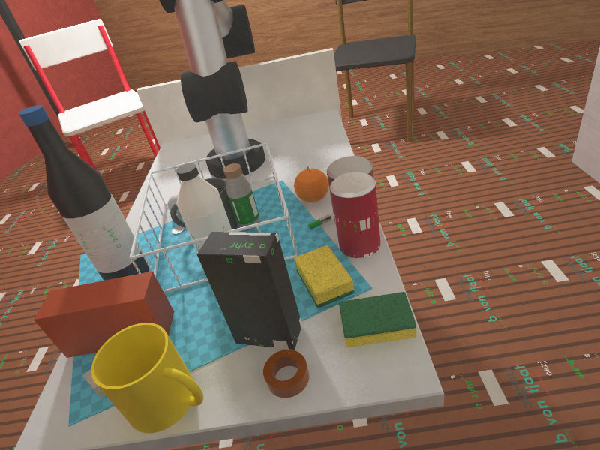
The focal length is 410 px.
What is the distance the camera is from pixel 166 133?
3.790 ft

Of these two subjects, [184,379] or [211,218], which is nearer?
[184,379]

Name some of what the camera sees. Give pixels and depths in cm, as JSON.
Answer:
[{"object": "sponge", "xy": [377, 319], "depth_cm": 51.0}, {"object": "battery", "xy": [319, 222], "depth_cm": 71.9}, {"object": "bottle", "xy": [199, 205], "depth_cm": 61.1}]

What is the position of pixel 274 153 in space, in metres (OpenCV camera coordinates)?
(-0.061, -0.174, 0.990)

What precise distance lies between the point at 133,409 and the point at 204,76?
632 millimetres

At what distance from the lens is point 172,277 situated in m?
0.69

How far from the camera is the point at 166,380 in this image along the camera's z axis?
0.44 meters

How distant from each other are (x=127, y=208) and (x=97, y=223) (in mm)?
1757

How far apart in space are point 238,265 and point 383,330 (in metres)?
0.20

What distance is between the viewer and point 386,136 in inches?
93.14

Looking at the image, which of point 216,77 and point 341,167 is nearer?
point 341,167

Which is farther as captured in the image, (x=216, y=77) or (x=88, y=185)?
(x=216, y=77)

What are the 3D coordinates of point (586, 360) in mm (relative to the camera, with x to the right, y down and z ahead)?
(778, 368, 1110)

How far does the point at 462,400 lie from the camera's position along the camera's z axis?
1.08 m

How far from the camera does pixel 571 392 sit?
3.443 feet

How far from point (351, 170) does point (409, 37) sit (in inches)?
76.32

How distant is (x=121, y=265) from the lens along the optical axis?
65.9 centimetres

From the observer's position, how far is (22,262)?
1998 mm
